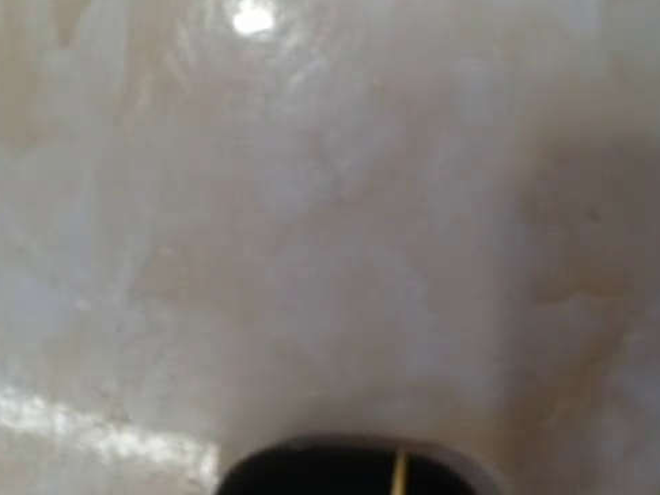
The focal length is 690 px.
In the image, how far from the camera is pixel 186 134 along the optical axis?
0.103 metres

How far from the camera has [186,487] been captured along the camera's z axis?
113mm

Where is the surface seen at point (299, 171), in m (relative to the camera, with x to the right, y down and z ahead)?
(-0.005, -0.011, 0.102)

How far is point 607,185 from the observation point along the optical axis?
96mm

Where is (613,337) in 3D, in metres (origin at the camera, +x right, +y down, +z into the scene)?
(0.043, 0.014, 0.099)

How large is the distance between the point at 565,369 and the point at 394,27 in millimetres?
57

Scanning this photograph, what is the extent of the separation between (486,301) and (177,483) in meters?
0.060

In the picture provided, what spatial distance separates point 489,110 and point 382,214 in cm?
2.2

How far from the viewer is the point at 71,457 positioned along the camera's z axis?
4.55 inches

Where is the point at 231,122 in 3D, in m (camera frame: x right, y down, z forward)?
(-0.015, -0.019, 0.102)

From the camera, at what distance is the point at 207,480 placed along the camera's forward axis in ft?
0.369

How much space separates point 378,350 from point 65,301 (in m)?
0.052

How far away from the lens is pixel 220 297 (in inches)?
4.20

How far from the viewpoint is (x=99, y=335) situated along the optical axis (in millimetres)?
111

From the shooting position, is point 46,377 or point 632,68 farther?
point 46,377

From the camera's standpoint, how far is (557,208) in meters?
0.098

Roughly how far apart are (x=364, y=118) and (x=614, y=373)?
54mm

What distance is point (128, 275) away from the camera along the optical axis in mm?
108

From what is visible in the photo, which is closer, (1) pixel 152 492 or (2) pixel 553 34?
(2) pixel 553 34

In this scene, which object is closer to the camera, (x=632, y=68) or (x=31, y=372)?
(x=632, y=68)

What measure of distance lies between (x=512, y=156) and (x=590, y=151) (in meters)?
0.011
